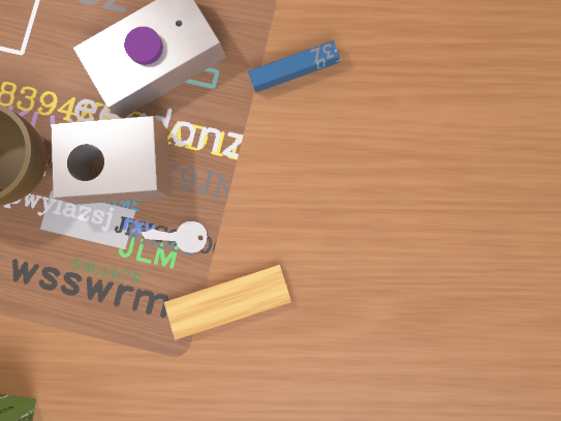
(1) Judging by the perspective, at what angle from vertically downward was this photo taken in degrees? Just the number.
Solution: 6
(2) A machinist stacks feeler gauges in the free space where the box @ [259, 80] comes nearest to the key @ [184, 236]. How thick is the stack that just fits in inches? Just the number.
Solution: 4.3
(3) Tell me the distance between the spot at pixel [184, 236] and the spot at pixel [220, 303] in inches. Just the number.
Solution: 2.3
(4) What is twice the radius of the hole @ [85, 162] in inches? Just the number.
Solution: 1.0
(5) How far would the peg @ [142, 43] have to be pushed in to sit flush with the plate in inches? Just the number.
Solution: 0.3
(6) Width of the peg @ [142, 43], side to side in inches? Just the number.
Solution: 1.0
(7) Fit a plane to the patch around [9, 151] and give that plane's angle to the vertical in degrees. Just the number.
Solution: 90
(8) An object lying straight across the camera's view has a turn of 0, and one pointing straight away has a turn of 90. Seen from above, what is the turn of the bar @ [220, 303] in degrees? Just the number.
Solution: 18
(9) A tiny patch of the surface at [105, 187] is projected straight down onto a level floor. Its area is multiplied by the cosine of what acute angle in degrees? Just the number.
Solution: 2
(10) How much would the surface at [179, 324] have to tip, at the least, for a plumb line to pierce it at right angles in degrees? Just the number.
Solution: 0
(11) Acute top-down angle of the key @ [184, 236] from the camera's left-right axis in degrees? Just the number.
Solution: 14
